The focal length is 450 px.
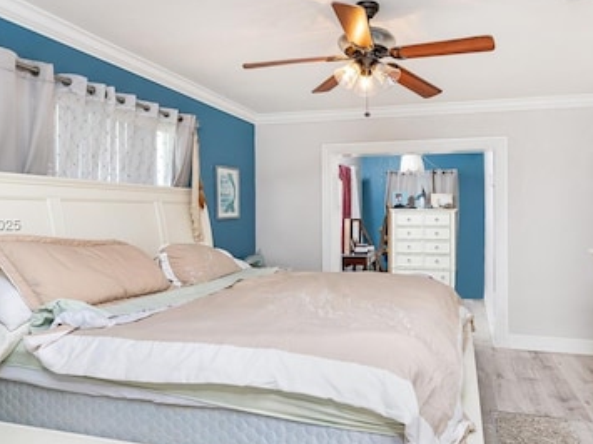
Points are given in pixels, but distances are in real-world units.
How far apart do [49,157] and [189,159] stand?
1.19 meters

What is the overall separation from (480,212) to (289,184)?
328cm

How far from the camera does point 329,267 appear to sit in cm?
470

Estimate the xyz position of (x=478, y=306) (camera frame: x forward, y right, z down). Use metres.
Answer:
(6.19, 2.60, 1.19)

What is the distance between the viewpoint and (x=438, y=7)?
2.27 m

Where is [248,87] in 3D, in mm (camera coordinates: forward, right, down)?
(3902, -384, -1132)

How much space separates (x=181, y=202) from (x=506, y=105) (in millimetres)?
3011

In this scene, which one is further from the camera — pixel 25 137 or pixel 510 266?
pixel 510 266

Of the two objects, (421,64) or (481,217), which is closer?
(421,64)

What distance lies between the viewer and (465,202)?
663 centimetres

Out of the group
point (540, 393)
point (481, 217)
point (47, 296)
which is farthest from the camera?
point (481, 217)

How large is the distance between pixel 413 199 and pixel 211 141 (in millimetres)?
3693

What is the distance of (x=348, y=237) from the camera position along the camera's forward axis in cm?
676

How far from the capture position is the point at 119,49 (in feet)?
10.1

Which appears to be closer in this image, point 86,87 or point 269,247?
point 86,87

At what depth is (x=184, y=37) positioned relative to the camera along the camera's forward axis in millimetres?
2849

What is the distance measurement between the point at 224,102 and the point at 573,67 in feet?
9.61

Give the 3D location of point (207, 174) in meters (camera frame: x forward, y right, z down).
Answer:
(4.19, -0.77, -0.43)

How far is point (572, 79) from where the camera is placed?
3389 mm

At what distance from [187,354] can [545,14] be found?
7.92ft

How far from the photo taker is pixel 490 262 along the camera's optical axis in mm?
4397

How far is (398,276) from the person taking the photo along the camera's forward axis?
3120mm

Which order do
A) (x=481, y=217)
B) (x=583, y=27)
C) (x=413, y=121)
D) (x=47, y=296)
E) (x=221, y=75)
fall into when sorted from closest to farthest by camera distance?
1. (x=47, y=296)
2. (x=583, y=27)
3. (x=221, y=75)
4. (x=413, y=121)
5. (x=481, y=217)
